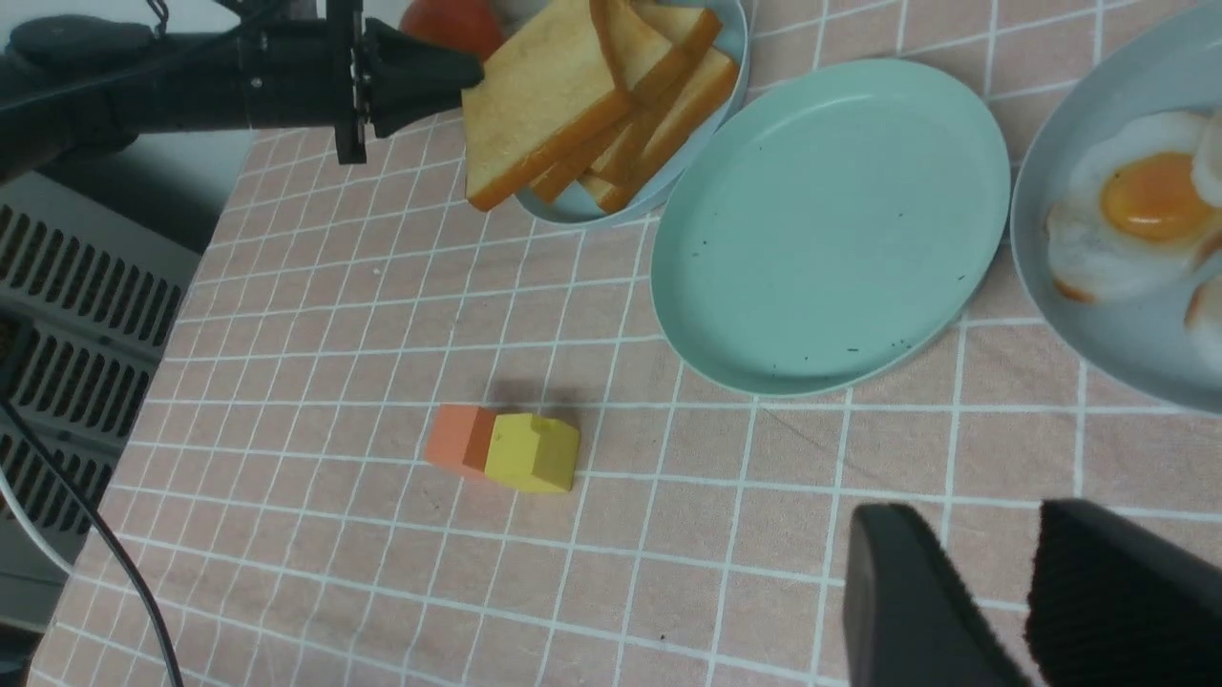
Compared with the mint-green plate near (829, 230), which side is the toast slice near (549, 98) on in the image, left or right? Answer: left
Is the mint-green plate near (829, 230) narrow enough for the fingers, given they open to 30 cm? Answer: Yes.
In this photo, would you say the toast slice is down or up from the mint-green plate near (829, 230)? Answer: up
